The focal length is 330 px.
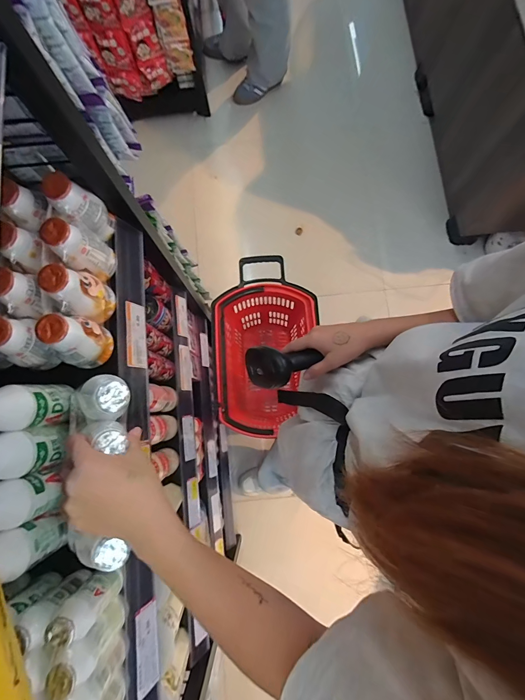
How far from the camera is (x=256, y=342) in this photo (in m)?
1.361

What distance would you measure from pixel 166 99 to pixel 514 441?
1849 mm

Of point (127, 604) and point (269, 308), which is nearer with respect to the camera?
point (127, 604)

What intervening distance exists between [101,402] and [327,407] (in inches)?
10.16

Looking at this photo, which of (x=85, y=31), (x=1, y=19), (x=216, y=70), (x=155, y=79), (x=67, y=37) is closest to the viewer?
(x=1, y=19)

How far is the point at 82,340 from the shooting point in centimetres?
39.3

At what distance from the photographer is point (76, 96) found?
0.371 metres

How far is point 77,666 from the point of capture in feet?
1.002

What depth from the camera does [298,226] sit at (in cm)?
145.5

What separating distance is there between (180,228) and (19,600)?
1.511m

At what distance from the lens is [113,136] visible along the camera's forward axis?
1.458 feet

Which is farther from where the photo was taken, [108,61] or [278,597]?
[108,61]

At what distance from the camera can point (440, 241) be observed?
154.8cm

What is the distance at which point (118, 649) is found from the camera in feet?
1.229

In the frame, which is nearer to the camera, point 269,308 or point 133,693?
point 133,693

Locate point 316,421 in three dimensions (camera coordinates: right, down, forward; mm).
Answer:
(72, 96, 442)

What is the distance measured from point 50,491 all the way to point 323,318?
123.7cm

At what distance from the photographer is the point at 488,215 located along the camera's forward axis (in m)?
1.219

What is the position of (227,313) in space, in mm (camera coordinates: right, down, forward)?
(-134, -142, 1275)

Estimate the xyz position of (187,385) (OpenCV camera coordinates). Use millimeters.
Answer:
(-167, 79, 739)

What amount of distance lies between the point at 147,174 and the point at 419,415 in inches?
60.43

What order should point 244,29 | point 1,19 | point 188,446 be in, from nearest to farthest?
point 1,19, point 188,446, point 244,29

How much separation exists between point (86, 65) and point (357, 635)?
61.7 centimetres
